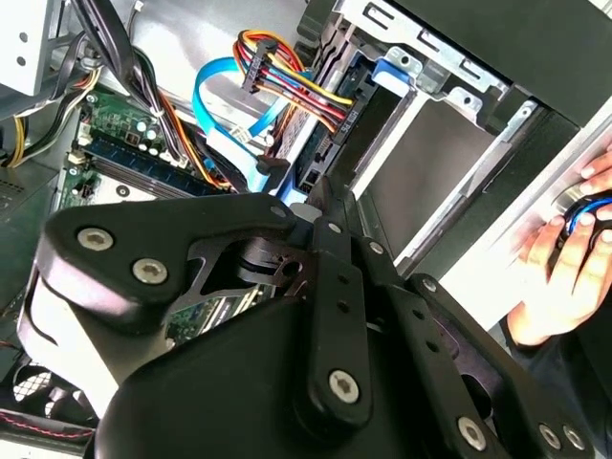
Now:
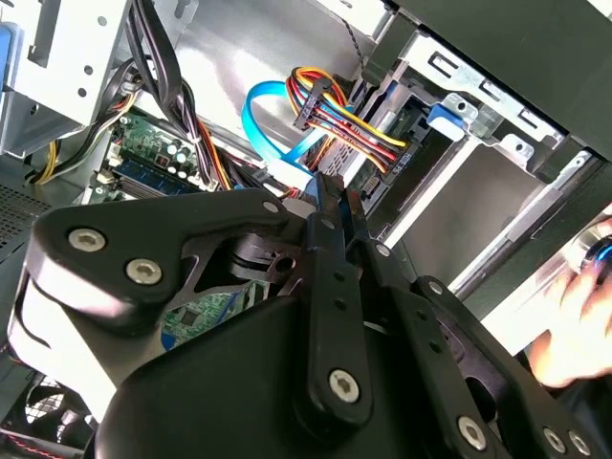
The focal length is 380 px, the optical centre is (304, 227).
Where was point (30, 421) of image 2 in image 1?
[19, 399]
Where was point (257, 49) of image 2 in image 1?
[220, 19]
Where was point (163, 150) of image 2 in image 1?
[132, 128]
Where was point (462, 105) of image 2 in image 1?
[405, 59]
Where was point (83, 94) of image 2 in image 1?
[22, 62]
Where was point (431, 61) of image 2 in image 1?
[366, 13]
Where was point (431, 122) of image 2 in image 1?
[375, 78]
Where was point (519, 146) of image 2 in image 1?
[467, 99]
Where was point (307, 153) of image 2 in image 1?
[274, 123]
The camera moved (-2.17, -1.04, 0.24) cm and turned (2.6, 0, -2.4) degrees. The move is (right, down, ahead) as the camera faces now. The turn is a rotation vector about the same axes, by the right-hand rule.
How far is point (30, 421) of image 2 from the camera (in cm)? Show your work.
Match in image 1: (19, 399)
Lens distortion: small
With the camera's turn undone = (19, 399) rotated by (-2.6, 0, 2.4) degrees = (5, 408)
Parallax in x = 5 - 30 = -25 px
Pixels from centre = 5 - 304 = -299 px
Depth = (focal length * move right - pixels from centre * move ahead) / parallax = (380 * (-2.17) - (-299) * 0.24) / (-25) = (-824.6 - (-71.76)) / (-25) = -752.84 / (-25) = 30.1 cm
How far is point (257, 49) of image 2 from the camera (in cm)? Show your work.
Match in image 1: (220, 19)
Lens distortion: small
With the camera's turn undone = (220, 19) rotated by (-2.6, 0, 2.4) degrees = (230, 38)
Parallax in x = 230 - 257 = -27 px
Pixels from centre = 230 - 304 = -74 px
Depth = (focal length * move right - pixels from centre * move ahead) / parallax = (380 * (-2.17) - (-74) * 0.24) / (-27) = (-824.6 - (-17.76)) / (-27) = -806.84 / (-27) = 29.9 cm
